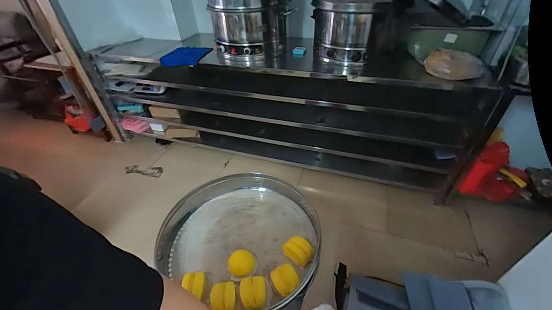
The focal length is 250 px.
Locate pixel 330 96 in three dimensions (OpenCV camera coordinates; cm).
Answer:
(32.1, -34.3, 147.5)

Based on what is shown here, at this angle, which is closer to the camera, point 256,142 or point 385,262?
point 385,262

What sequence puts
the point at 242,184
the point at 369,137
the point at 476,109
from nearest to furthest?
the point at 242,184 < the point at 476,109 < the point at 369,137

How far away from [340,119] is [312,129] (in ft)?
0.691

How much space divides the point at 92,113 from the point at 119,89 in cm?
39.4

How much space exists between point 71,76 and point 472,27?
9.164 feet

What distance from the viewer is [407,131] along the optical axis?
139.0cm

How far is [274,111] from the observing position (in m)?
1.697

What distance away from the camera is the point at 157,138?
92.81 inches

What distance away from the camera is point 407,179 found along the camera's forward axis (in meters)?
1.615

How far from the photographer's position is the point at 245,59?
5.222ft

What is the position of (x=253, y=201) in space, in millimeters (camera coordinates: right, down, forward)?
(-89, 188, 1008)

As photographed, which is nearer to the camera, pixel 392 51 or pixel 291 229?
pixel 291 229

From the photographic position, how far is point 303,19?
1.516 metres

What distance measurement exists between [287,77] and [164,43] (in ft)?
4.053

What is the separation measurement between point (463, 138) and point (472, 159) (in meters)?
0.201

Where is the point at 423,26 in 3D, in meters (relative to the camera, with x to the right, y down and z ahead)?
(0.733, -0.637, 1.245)

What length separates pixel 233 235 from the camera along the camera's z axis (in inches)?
35.42

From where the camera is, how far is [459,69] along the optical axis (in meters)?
1.084

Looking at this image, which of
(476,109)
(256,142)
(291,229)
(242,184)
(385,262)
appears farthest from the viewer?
(256,142)

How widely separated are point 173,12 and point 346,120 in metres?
1.732

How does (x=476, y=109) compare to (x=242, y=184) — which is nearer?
(x=242, y=184)

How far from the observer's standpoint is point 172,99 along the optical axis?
2.013 meters
